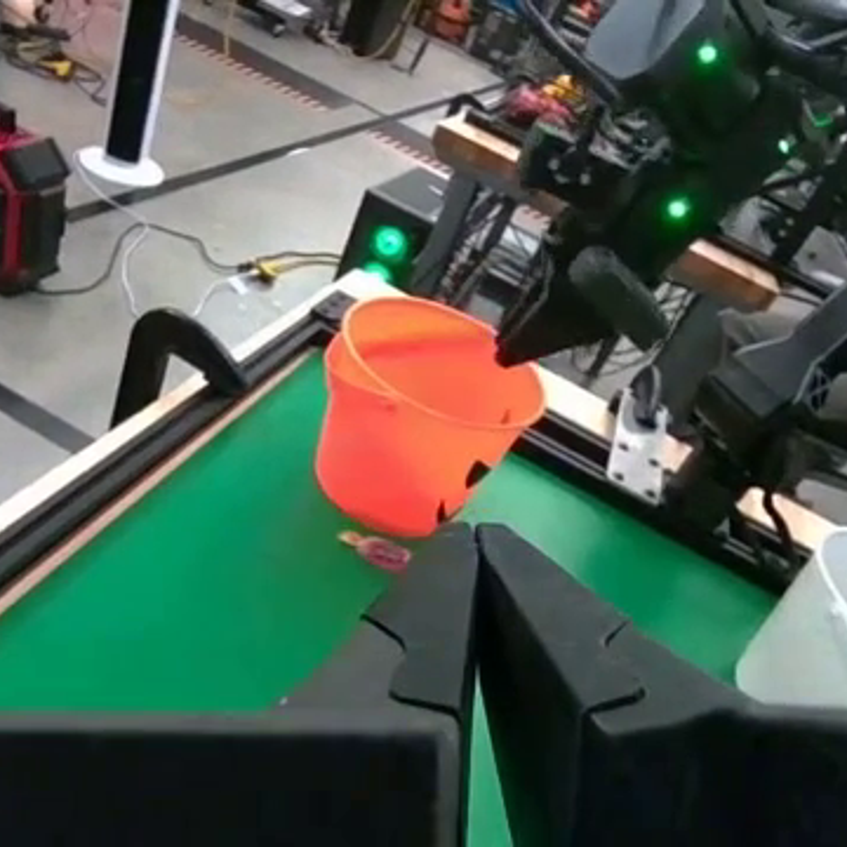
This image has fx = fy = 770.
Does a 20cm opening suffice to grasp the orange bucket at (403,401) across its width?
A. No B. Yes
B
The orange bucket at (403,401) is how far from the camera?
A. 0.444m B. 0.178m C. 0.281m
A
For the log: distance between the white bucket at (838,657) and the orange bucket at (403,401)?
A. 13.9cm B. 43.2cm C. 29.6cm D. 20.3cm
C
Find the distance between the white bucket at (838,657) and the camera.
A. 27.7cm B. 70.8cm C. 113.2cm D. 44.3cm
D
